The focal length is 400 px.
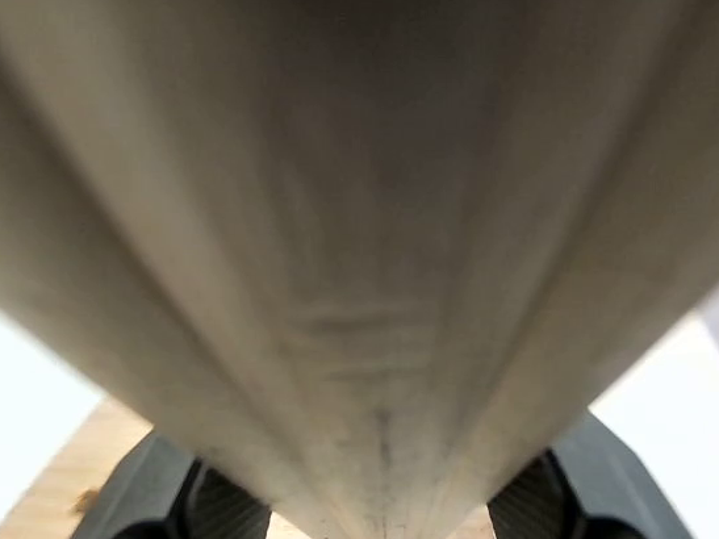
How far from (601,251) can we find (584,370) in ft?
0.055

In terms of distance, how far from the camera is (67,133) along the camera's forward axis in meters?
0.029

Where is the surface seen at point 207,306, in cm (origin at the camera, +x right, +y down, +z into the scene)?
(-1.4, 0.4, 3.7)

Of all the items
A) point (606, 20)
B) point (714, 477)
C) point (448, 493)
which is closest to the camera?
point (606, 20)

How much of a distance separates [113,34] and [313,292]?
0.022m

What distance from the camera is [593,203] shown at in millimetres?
31

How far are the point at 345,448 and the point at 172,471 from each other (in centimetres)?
2.5

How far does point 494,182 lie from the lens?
0.100 ft

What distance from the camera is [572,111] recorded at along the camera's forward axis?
28 millimetres

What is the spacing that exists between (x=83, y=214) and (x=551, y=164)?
3.6 cm

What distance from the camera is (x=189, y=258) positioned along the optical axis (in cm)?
3.3

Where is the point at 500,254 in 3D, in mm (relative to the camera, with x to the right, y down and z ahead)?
(12, -1, 34)

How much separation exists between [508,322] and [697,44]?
24 mm

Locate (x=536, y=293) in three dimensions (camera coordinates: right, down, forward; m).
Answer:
(0.016, 0.002, 0.037)

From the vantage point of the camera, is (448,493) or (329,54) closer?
(329,54)

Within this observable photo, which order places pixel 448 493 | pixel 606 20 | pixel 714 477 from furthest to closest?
pixel 714 477
pixel 448 493
pixel 606 20

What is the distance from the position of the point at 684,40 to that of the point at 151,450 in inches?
2.91

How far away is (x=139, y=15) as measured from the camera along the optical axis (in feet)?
0.083

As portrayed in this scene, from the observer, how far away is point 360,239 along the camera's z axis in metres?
0.033

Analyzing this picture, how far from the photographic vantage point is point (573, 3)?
0.084 ft

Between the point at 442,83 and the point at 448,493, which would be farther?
the point at 448,493

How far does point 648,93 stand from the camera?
2.7 centimetres

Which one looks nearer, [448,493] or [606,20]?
[606,20]
